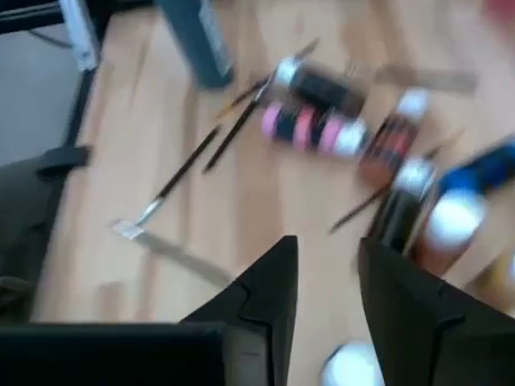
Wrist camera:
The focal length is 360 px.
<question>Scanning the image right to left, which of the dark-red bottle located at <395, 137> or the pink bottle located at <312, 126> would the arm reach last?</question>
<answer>the pink bottle</answer>
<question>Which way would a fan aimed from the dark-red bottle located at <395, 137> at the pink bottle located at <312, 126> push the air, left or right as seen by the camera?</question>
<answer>left</answer>
